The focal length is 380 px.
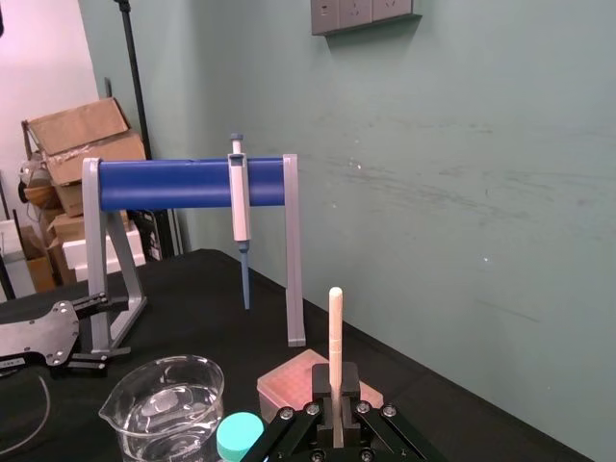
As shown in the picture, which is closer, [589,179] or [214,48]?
[589,179]

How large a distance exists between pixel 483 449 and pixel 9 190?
106.97 inches

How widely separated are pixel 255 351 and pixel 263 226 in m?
0.746

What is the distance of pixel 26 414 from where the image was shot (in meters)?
0.453

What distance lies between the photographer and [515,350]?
0.709 m

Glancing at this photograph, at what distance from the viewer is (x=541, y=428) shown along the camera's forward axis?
70.7cm

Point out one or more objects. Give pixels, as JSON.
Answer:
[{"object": "rod", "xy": [336, 328]}]

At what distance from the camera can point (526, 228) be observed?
640mm

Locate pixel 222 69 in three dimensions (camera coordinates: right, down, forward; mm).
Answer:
(-287, -541, 1218)

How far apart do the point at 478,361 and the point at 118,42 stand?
212.7cm

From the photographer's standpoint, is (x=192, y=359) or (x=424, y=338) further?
(x=424, y=338)

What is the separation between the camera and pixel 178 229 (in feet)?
5.984

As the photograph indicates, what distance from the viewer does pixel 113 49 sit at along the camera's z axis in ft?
6.499

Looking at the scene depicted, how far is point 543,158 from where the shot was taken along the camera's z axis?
0.594m

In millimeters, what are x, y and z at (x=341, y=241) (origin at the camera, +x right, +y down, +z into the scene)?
(77, 10, 997)

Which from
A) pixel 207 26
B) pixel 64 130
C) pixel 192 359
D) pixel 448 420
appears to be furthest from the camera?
pixel 64 130

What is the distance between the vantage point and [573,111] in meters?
0.550

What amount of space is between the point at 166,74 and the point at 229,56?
515 mm
